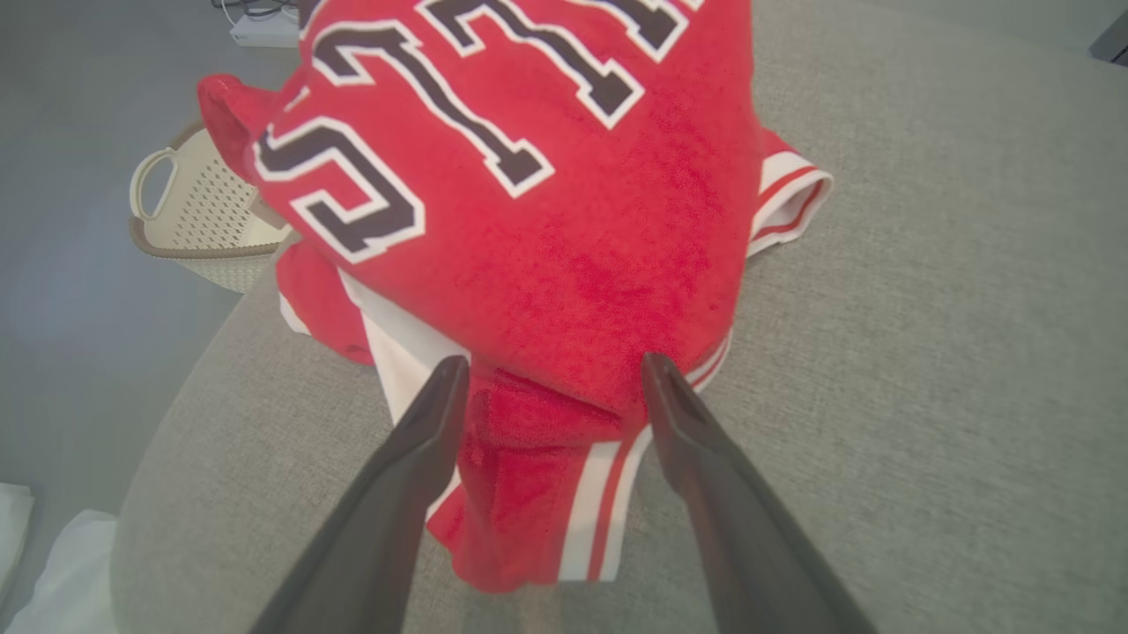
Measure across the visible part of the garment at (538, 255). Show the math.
Real size ≈ 18.1 cm
Edge pixels: (336, 350), (782, 142)
Size in the image = √((782 - 336)² + (350 - 142)²) = 492 px
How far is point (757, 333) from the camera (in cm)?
15.6
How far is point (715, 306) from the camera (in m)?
0.107
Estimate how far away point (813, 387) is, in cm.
14.6
